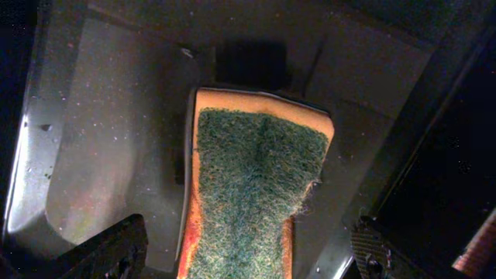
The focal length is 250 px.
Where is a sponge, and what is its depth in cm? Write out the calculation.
Location: (262, 136)
Edges: (192, 183), (305, 194)
Size in pixels = √((305 - 192)² + (194 - 183)²) = 114 px
Real size ≈ 4.9 cm
Distance from the camera = focal length · real size / size in pixels = 250 · 4.9 / 114 = 10.7 cm
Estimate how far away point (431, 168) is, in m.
0.115
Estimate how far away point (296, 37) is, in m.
0.108
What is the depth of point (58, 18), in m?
0.105
